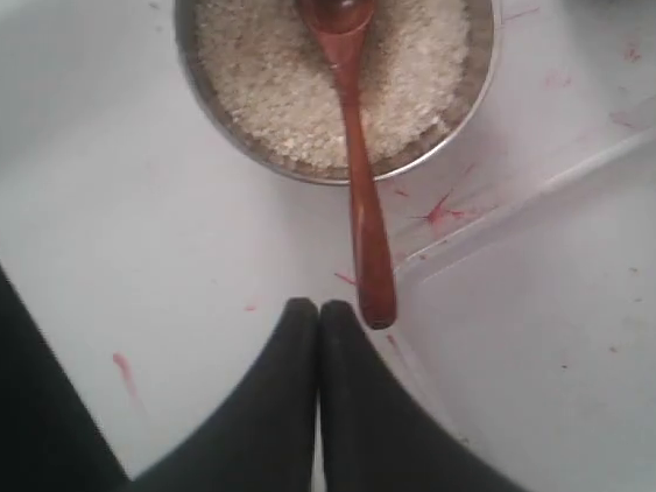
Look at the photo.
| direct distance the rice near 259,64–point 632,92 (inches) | 8.0 |
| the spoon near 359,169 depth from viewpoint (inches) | 9.0 |
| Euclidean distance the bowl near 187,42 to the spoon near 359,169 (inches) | 3.8 |
